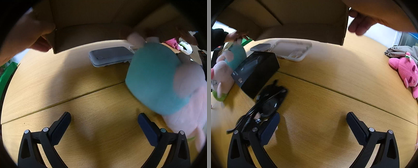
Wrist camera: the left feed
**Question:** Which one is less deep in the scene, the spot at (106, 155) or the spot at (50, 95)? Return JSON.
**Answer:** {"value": "spot at (106, 155)"}

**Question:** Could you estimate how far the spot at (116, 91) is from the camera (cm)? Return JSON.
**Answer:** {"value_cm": 13.8}

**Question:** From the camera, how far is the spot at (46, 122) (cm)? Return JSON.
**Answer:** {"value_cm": 10.2}

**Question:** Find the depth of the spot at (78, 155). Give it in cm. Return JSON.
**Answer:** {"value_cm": 7.8}

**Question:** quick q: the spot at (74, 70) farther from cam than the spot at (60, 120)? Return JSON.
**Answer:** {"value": true}

